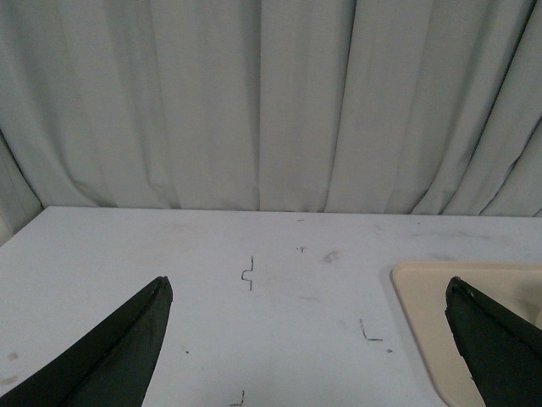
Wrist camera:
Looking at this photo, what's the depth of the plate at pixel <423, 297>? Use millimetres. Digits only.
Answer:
436
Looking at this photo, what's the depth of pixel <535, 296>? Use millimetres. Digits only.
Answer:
440
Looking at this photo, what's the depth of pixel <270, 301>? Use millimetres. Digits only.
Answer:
428
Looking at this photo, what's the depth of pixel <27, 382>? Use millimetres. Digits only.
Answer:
62
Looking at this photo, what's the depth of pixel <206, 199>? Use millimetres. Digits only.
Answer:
590
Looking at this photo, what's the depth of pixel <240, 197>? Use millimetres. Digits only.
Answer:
587
